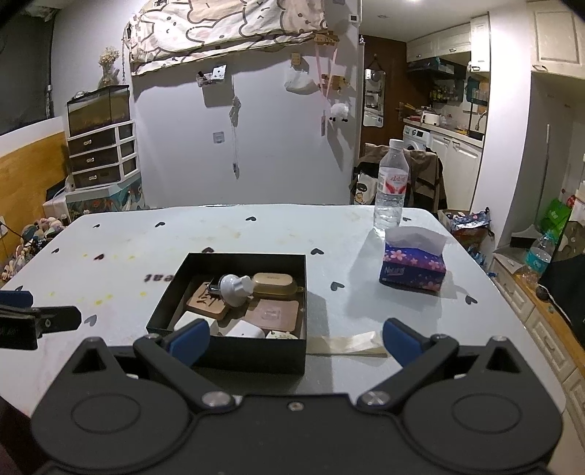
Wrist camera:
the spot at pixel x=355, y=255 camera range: 0.543 m
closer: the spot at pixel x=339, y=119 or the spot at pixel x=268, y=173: the spot at pixel x=339, y=119
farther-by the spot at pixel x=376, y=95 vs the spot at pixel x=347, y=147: 1.564 m
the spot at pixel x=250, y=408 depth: 0.050 m
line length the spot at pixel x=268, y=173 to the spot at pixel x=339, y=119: 0.431 m
